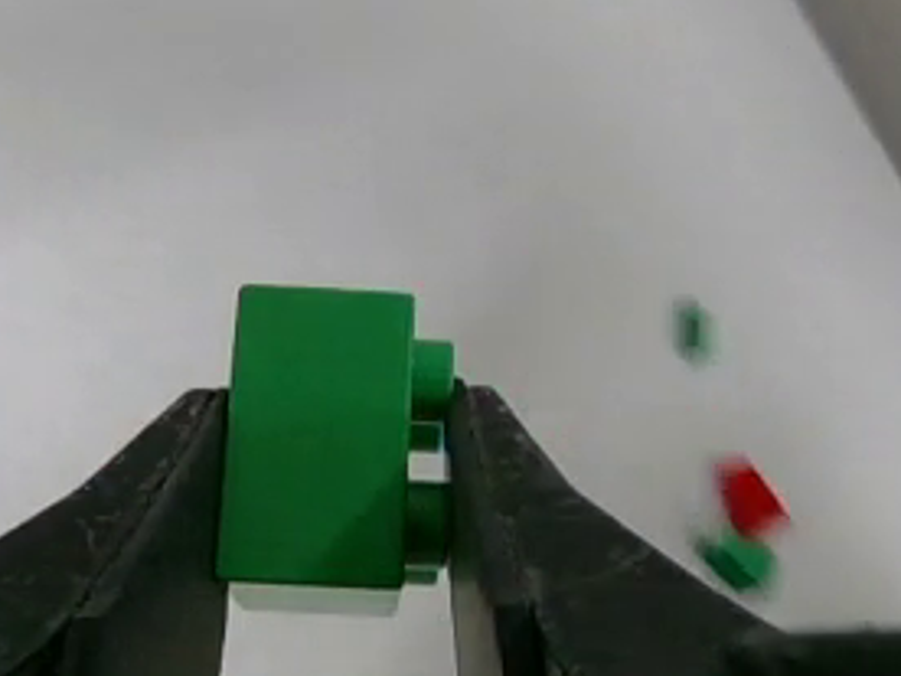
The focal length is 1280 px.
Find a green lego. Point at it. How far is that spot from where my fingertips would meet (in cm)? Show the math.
Where the fingertips would meet: pixel (331, 412), depth ≈ 14.9 cm
Green lego: pixel (331, 393), depth ≈ 13.4 cm
Ahead = object depth - fingertip depth = 13.4 - 14.9 = -1.5 cm
Right of the fingertips ≈ 0.1 cm
Down from the fingertips ≈ -0.4 cm
Straight-line distance = sqrt(ahead^2 + right^2 + down^2) = sqrt((-1.5)^2 + 0.1^2 + (-0.4)^2) = 1.6 cm
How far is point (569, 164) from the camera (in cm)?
58.4
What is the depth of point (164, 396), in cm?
42.0
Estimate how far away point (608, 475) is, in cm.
52.7
